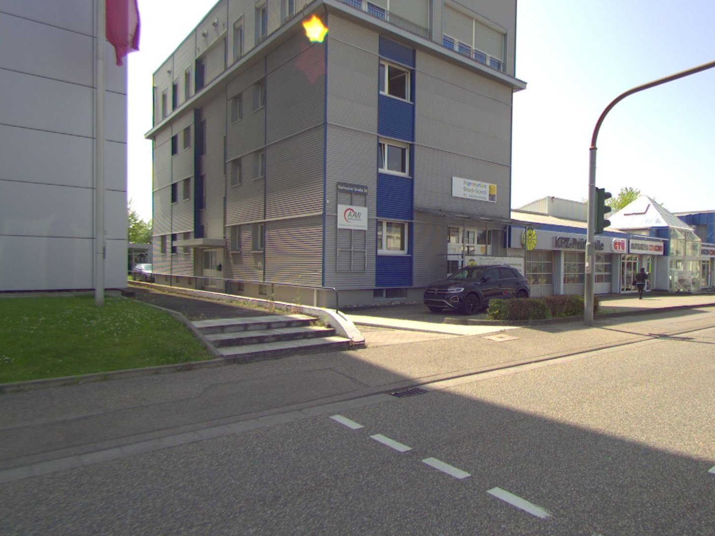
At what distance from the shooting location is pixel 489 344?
8.91 m

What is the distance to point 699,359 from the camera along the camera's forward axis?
778 cm

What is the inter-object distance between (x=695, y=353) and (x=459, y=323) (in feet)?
16.3

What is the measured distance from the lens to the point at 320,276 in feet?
54.8

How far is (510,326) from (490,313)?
954 millimetres

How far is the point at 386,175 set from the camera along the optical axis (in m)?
18.2

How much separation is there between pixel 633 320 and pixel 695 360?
17.9 feet

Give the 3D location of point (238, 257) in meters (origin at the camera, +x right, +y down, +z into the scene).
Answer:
(-5.36, -0.47, 22.52)

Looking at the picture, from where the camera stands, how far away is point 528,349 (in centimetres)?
859

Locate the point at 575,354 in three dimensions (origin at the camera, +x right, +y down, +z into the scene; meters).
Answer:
(3.91, 1.50, 8.41)

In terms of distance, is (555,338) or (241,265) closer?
(555,338)

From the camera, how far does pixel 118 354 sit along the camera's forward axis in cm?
662

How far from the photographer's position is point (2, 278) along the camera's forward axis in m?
11.5

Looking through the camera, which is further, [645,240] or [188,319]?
[645,240]

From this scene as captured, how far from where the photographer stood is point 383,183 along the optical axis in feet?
59.2

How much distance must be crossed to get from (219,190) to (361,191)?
1048 centimetres

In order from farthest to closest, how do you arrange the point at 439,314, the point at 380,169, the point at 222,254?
1. the point at 222,254
2. the point at 380,169
3. the point at 439,314

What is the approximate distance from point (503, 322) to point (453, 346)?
3375mm

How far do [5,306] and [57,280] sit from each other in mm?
2967

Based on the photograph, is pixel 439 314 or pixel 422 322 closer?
pixel 422 322

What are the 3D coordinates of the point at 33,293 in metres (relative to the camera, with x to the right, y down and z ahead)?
(-7.21, 0.55, 11.44)

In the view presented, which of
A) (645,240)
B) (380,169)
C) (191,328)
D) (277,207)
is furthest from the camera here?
(645,240)

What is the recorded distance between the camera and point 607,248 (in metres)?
27.5
